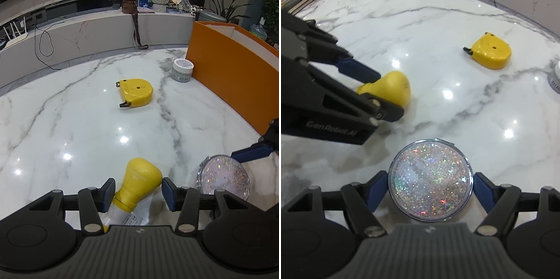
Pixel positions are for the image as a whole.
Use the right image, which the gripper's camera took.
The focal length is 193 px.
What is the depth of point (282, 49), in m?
0.088
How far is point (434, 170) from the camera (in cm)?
13.7
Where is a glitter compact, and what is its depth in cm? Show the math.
Location: (429, 180)
Endpoints: (388, 183), (472, 178)
Span in the image = √((472 − 388)² + (183 − 178)²) = 84 px
Physical span ≈ 6.1 cm
Distance = focal length × physical span / span in the image = 193 × 6.1 / 84 = 14.0 cm
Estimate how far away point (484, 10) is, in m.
0.312
